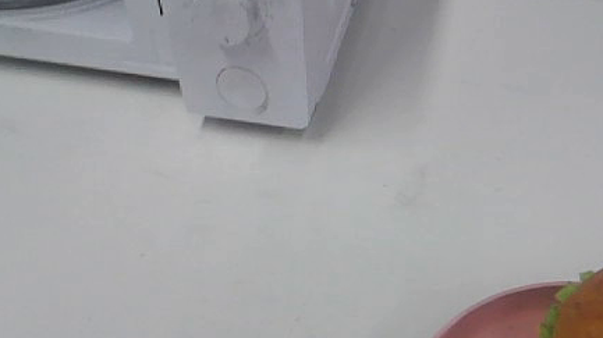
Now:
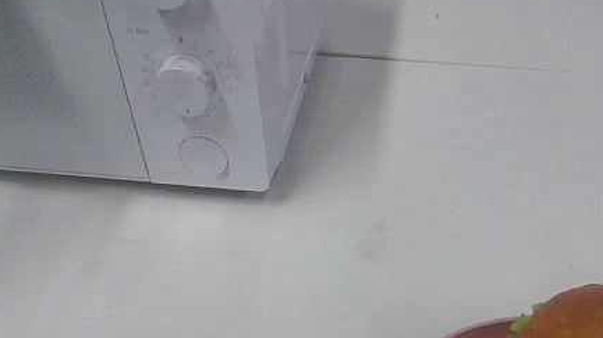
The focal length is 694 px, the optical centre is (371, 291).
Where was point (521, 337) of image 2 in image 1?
[567, 309]
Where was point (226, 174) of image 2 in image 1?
[264, 108]
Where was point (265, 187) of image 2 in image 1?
[304, 124]
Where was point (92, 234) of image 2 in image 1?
[125, 164]
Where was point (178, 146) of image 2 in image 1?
[216, 76]
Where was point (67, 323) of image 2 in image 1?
[98, 258]
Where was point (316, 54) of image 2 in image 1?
out of view
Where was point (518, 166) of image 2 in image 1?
[575, 111]
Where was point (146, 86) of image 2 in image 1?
[184, 10]
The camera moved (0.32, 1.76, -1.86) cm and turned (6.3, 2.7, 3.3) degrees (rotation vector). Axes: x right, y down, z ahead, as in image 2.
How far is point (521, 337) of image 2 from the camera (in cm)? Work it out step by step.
Match in image 1: (567, 309)
Lens distortion: small
Corrected for the turn = (567, 309) rotated by (-6.3, -2.7, -3.3) degrees = (536, 375)
Disparity in y = 375 − 337 = 38 px
Pixels from centre = 375 − 291 = 84 px
Depth = (focal length × move down − pixels from centre × move ahead) ÷ disparity = (694 × 1.76 − 84 × (-1.86)) ÷ 38 = (1221.44 − (-156.24)) ÷ 38 = 1377.68 ÷ 38 = 36.3 cm
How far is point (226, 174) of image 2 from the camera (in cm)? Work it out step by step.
Match in image 1: (264, 108)
Lens distortion: small
Corrected for the turn = (264, 108) rotated by (-6.3, -2.7, -3.3) degrees = (225, 194)
Disparity in y = 194 − 174 = 20 px
Pixels from centre = 194 − 291 = -97 px
Depth = (focal length × move down − pixels from centre × move ahead) ÷ disparity = (694 × 1.76 − (-97) × (-1.86)) ÷ 20 = (1221.44 − 180.42) ÷ 20 = 1041.02 ÷ 20 = 52.1 cm
